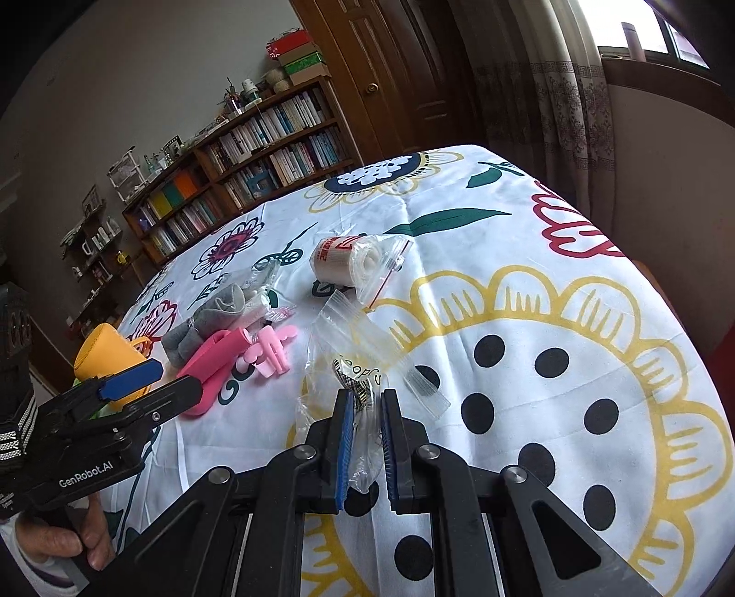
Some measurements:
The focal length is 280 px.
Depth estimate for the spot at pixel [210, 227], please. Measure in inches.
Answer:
60.8 inches.
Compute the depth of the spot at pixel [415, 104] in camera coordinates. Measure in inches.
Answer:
49.7 inches.
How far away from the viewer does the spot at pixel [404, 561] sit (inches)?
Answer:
3.3 inches.
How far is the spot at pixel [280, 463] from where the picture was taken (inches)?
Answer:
2.7 inches.
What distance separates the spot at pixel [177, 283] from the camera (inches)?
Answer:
15.7 inches.
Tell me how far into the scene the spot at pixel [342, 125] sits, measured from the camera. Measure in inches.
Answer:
46.7 inches.
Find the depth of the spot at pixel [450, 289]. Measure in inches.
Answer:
6.9 inches.
